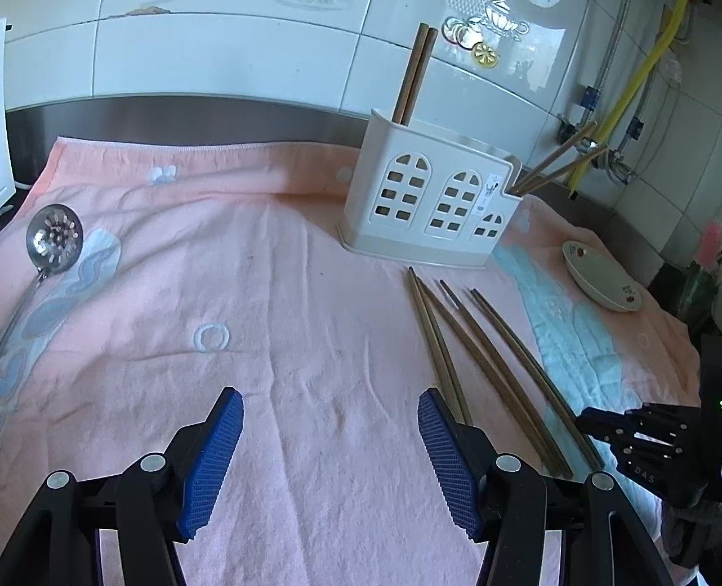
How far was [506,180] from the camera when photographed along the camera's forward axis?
0.337 m

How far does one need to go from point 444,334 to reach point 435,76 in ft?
1.120

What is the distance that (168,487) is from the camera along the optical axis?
0.062 metres

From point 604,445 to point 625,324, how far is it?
0.975 ft

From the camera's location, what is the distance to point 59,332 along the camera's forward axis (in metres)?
0.177

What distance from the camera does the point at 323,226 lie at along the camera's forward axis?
0.385 m

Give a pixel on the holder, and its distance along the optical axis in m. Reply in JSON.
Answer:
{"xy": [429, 196], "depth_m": 0.333}

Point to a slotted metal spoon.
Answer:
(23, 303)

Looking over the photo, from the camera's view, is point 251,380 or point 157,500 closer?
point 157,500

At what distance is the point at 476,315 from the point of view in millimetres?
346

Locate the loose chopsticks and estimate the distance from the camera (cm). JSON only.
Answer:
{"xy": [474, 348], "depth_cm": 30.1}

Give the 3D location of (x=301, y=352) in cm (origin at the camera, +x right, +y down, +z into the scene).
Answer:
(-4.3, 4.3, 24.4)

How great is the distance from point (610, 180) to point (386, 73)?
1.574 ft

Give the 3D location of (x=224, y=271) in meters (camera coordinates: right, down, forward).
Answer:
(-0.116, -0.019, 0.281)

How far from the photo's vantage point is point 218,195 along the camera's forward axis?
36.4 cm

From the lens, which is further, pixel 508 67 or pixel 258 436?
pixel 508 67

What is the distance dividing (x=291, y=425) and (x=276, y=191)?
28.9 centimetres

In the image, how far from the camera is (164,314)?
0.746 feet

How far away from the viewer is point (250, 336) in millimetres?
240

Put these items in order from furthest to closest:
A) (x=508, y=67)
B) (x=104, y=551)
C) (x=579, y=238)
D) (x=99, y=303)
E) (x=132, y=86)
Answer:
(x=579, y=238) > (x=508, y=67) > (x=132, y=86) > (x=99, y=303) > (x=104, y=551)
